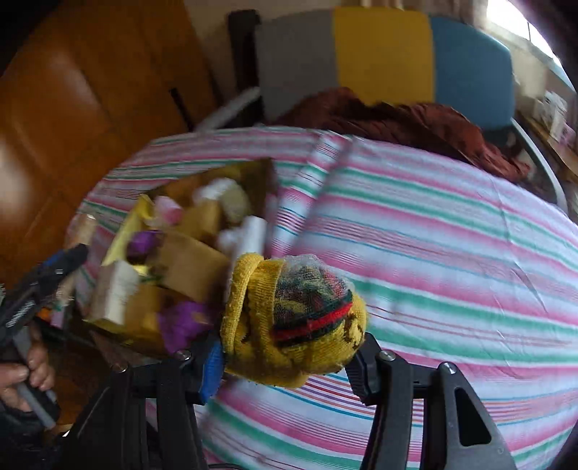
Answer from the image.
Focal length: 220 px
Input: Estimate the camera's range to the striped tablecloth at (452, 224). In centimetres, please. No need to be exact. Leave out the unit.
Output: 24
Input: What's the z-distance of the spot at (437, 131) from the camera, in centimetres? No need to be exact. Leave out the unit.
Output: 35
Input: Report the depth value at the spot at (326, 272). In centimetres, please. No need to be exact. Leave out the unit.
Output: 9
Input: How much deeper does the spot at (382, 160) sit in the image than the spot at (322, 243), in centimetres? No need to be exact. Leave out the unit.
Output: 6
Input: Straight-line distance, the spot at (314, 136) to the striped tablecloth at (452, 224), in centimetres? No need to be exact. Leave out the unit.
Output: 31
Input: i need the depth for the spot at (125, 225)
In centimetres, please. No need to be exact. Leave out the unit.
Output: 32
